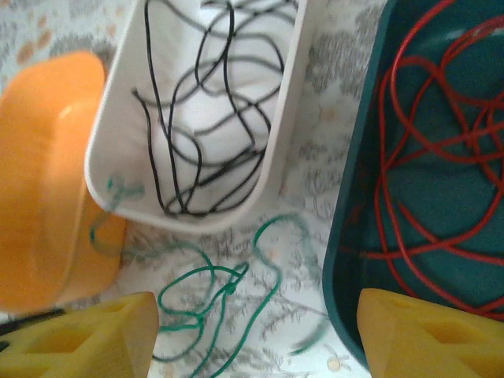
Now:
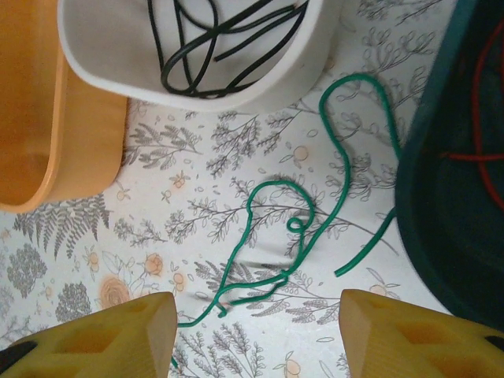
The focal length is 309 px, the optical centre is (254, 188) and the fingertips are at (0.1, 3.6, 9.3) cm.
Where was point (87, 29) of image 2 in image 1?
[104, 167]
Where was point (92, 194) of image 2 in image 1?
[93, 293]
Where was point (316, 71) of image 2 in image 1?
[274, 194]
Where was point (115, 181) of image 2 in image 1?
[114, 281]
